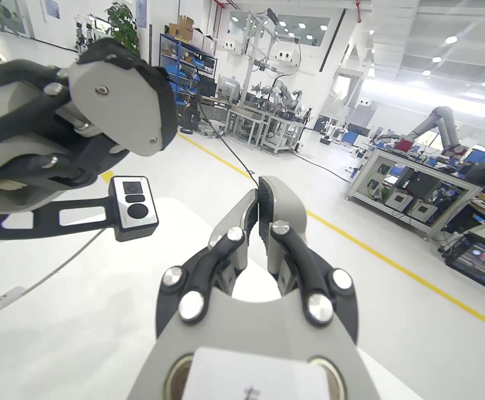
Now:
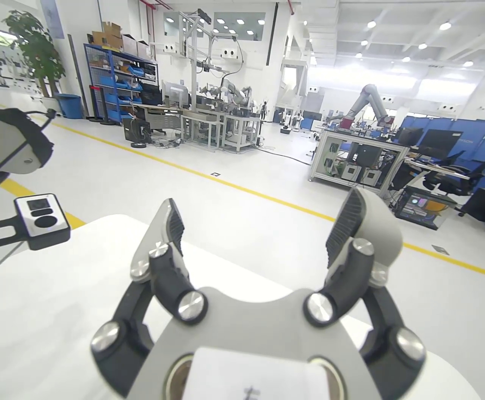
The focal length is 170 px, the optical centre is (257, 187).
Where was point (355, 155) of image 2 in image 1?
[406, 182]
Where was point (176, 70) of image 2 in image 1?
[230, 66]
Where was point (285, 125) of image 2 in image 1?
[326, 135]
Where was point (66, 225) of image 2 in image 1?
[156, 219]
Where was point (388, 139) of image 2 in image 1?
[455, 172]
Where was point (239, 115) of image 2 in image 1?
[284, 118]
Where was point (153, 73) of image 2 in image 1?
[211, 67]
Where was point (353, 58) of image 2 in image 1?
[419, 75]
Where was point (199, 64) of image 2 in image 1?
[256, 63]
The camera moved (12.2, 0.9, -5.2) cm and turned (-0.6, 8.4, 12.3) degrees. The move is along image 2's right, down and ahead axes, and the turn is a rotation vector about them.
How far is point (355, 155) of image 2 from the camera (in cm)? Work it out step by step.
Match in image 1: (406, 182)
Lens distortion: small
Without the rotation = (406, 182) rotated by (0.6, -8.4, -12.3) degrees = (363, 155)
Parallax in x = 363 − 355 = 8 px, too small to triangulate
Estimated depth ≈ 326.1 cm
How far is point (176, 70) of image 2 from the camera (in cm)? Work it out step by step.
Match in image 1: (230, 66)
Lens distortion: small
Without the rotation = (230, 66) rotated by (0.6, -8.4, -12.3) degrees = (176, 69)
Parallax in y = 69 − 70 = -1 px, too small to triangulate
Estimated depth ≈ 518.2 cm
